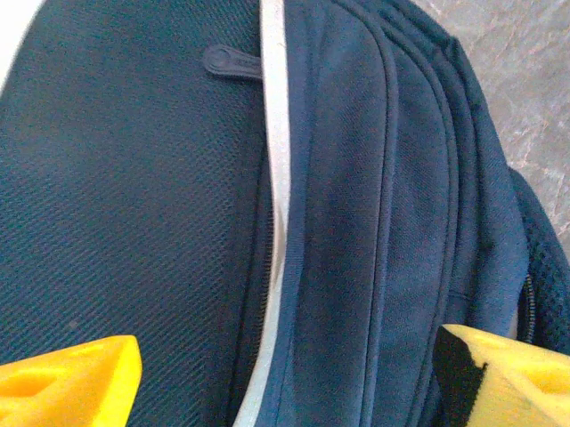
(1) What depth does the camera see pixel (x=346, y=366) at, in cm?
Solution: 12.4 cm
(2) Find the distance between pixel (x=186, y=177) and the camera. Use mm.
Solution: 133 mm
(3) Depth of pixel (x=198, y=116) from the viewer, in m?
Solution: 0.138 m
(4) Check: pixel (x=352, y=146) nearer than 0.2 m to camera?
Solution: yes
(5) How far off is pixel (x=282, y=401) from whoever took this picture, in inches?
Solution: 4.9 in
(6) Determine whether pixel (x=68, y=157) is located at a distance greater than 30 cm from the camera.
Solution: no
